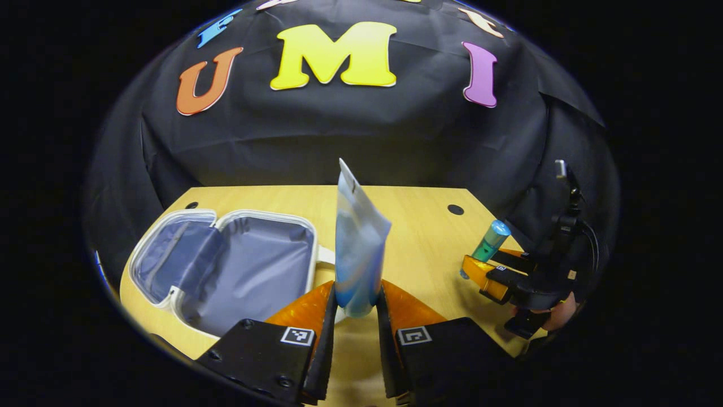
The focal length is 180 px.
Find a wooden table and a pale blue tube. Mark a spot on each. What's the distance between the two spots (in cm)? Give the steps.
Wooden table: at (418, 226), depth ≈ 42.3 cm
Pale blue tube: at (358, 237), depth ≈ 9.1 cm
Gap in the image plane ≈ 14.8 cm
Depth gap = 42.3 − 9.1 = 33.2 cm
Distance = √(gap in the image plane² + depth gap²) = √(14.8² + 33.2²) = 36.3 cm
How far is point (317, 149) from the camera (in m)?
0.483
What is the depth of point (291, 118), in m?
0.416
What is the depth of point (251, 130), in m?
0.417
